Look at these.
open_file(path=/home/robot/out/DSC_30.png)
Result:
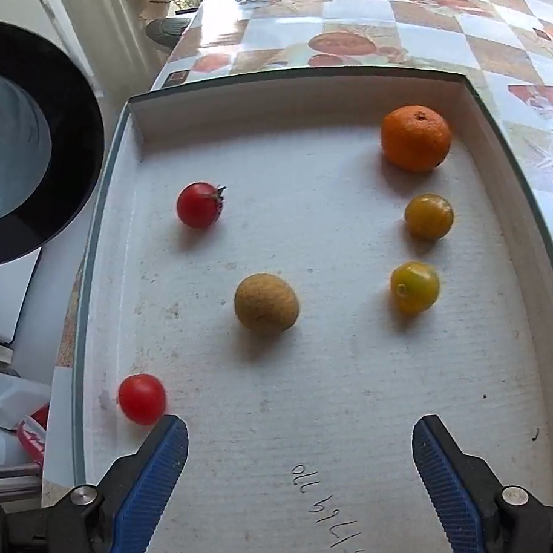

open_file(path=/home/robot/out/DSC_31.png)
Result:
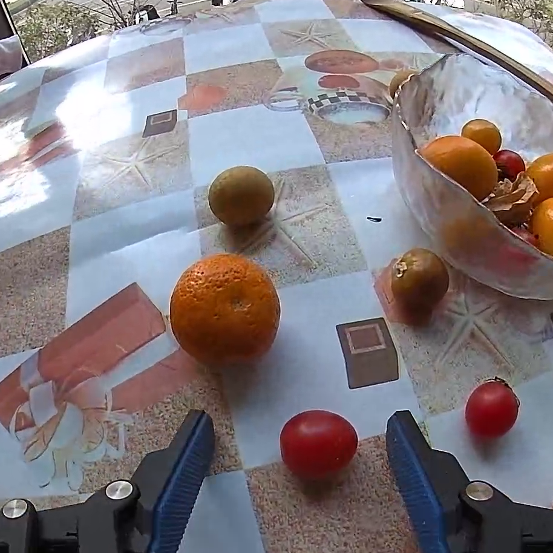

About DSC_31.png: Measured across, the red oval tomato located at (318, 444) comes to 0.9 inches.
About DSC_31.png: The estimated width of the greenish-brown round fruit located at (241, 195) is 1.1 inches.
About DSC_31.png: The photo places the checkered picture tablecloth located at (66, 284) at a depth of 5.7 inches.
